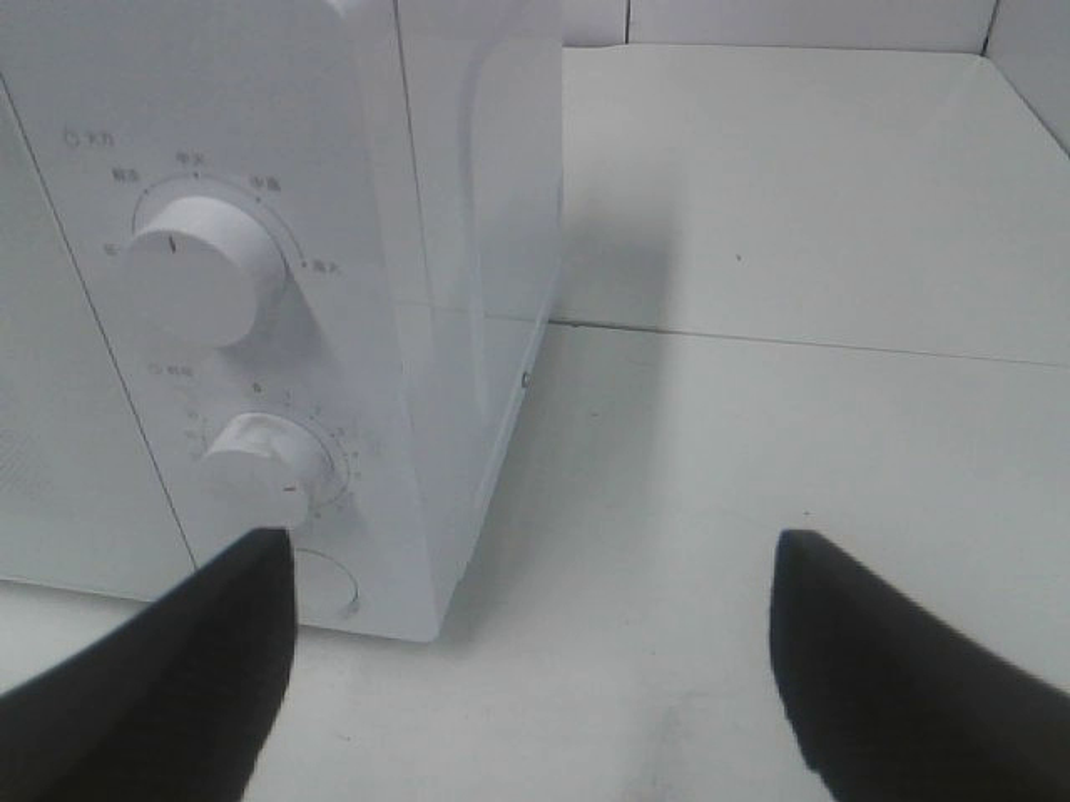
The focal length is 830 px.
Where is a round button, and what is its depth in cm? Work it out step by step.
Location: (203, 266)
Edges: (155, 325), (252, 216)
Apparent size = √((252 − 155)² + (325 − 216)²) = 146 px
Physical size ≈ 4.0 cm
Distance = focal length × physical size ÷ apparent size = 830 × 4.0 ÷ 146 = 22.7 cm
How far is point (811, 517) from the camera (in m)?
0.40
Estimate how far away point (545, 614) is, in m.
0.35
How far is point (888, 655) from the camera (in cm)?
8.8
